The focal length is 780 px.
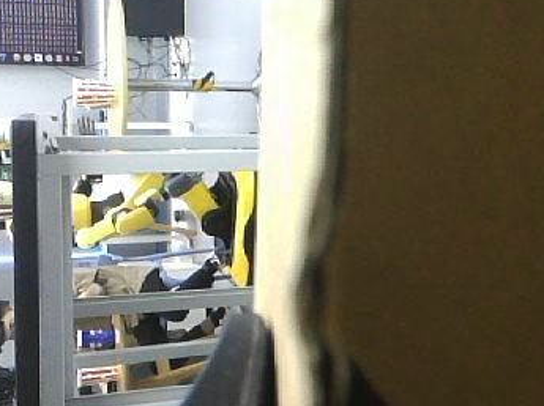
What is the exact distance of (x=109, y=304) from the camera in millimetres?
2448

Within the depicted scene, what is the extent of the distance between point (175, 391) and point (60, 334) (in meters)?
0.340

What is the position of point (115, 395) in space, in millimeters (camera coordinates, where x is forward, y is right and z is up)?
(1785, -351, -434)

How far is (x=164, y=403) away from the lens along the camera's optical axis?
179.8 cm

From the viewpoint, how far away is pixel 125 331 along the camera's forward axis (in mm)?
3393

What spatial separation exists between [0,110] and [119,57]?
213.1cm

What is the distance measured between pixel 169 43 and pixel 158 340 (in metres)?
2.336

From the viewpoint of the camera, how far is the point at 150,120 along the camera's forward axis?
199.63 inches

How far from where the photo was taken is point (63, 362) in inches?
65.36

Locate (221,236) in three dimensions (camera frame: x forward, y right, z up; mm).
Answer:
(3397, -219, -147)

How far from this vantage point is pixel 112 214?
316.4 centimetres

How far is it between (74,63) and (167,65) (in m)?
0.599

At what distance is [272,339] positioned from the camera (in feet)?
0.353

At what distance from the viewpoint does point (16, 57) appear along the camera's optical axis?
16.225 ft

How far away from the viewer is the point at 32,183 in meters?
1.593

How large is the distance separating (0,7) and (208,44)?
1357mm

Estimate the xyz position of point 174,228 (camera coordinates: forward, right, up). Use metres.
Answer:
(3.548, -0.444, -0.118)

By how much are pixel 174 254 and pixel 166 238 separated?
0.438 feet
